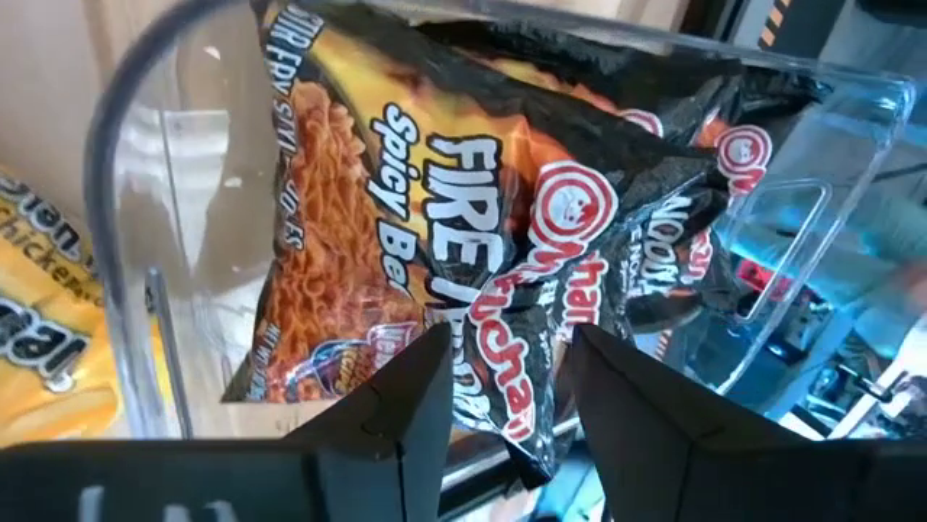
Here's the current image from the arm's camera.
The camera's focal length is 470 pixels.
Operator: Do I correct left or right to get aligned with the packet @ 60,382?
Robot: Left.
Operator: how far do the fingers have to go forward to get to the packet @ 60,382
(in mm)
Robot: 12 millimetres.
